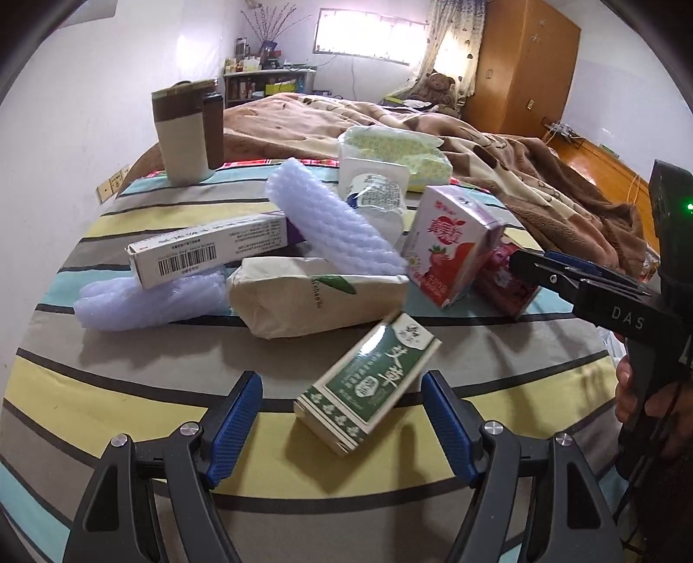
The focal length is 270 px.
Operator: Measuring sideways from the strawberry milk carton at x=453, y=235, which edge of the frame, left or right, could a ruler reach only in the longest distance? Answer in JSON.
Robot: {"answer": "left"}
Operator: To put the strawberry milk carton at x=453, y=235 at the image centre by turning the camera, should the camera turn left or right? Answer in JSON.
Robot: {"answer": "right"}
